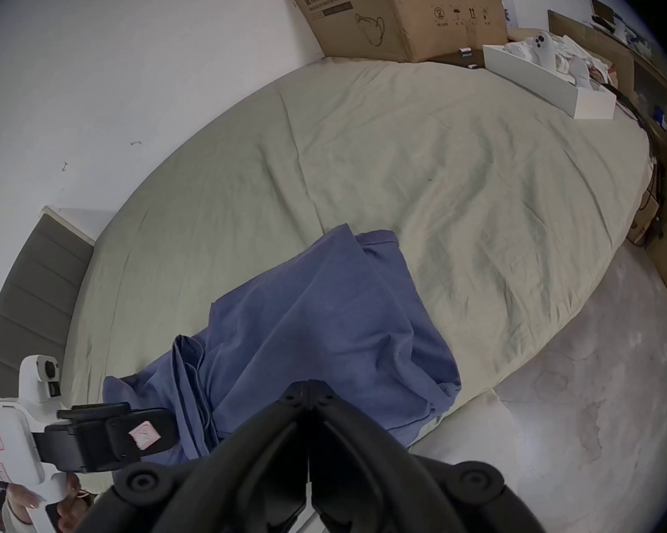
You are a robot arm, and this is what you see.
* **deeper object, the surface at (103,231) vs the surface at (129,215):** the surface at (103,231)
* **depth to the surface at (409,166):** 27 cm
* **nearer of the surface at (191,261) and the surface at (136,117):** the surface at (191,261)
